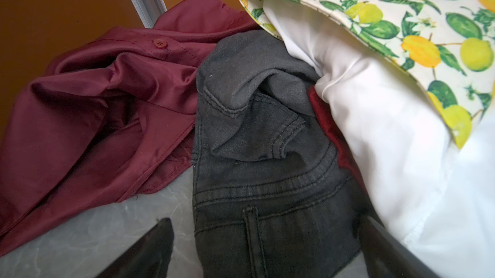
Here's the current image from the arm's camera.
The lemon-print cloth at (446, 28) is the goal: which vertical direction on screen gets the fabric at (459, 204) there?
up

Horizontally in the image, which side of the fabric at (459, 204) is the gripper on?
left

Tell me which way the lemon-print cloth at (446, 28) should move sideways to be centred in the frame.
left

